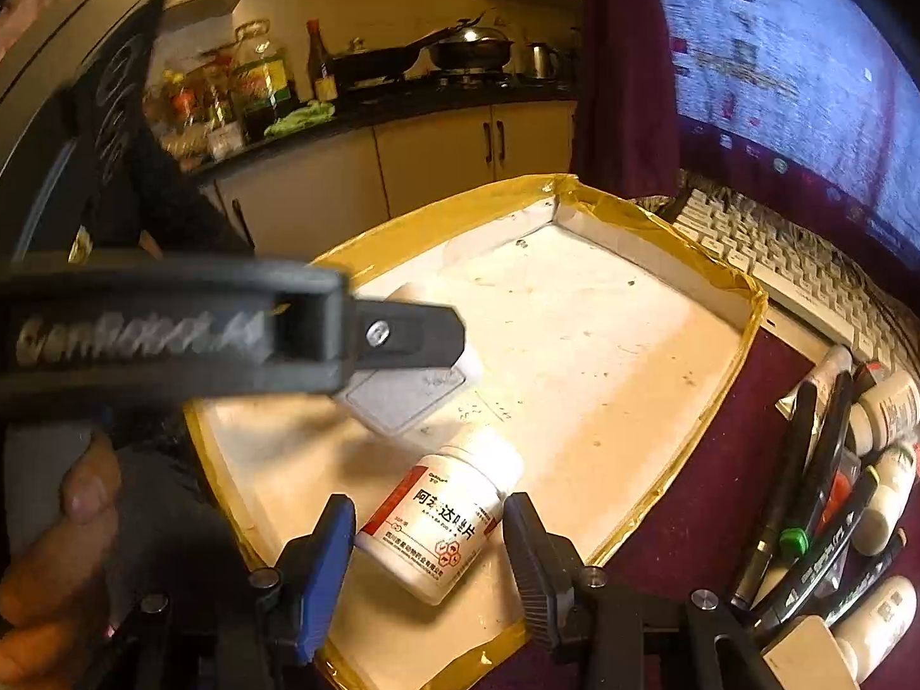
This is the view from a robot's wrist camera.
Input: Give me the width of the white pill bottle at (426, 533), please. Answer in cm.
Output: 3.1cm
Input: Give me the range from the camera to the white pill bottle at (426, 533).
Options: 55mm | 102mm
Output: 102mm
